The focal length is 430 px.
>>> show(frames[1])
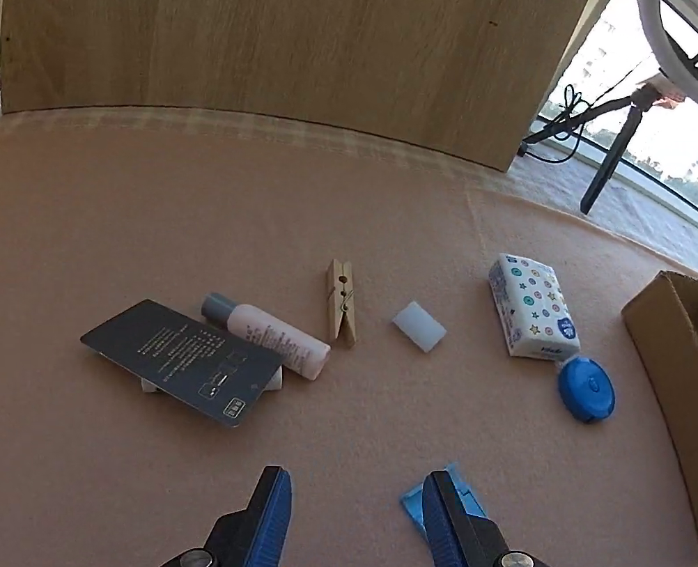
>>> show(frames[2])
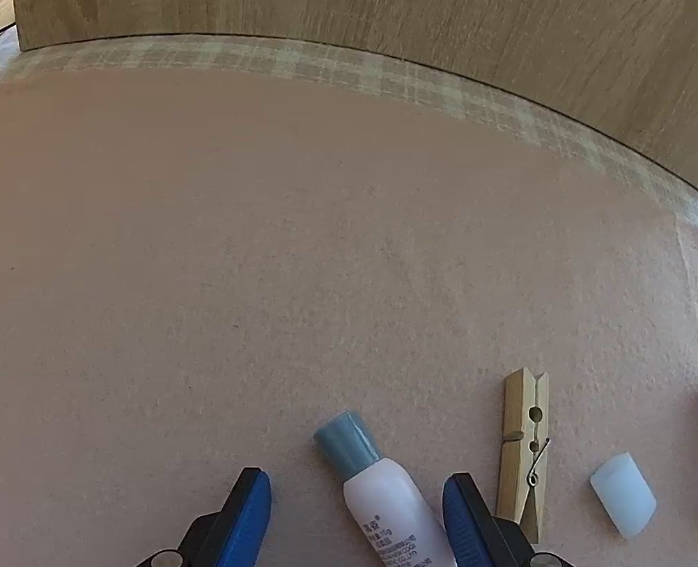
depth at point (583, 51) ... 8.4 inches
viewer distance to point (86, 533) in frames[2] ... 3.9 inches
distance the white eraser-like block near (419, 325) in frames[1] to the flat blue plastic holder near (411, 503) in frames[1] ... 4.1 inches
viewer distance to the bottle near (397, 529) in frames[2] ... 3.9 inches
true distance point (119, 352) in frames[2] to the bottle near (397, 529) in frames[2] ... 4.2 inches
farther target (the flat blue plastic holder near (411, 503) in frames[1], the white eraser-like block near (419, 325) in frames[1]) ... The white eraser-like block
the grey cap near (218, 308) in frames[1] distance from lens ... 8.7 inches
